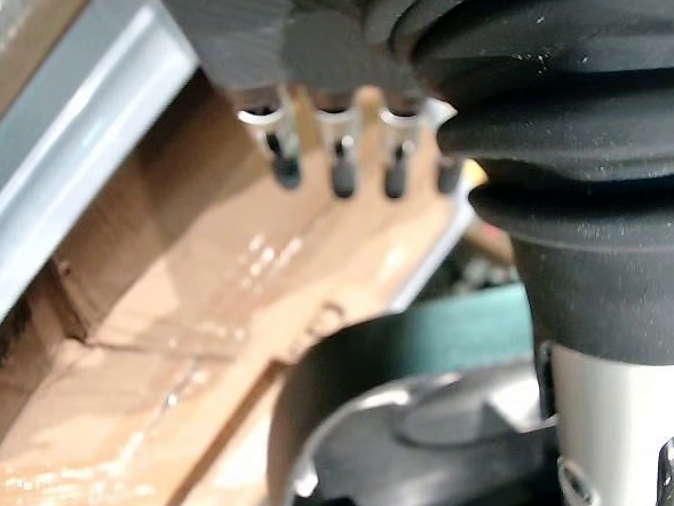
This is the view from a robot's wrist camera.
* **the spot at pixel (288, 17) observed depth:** 74 millimetres.
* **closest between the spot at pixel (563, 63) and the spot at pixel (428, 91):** The spot at pixel (563, 63).
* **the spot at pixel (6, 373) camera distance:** 209 millimetres.
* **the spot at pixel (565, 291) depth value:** 62 millimetres.
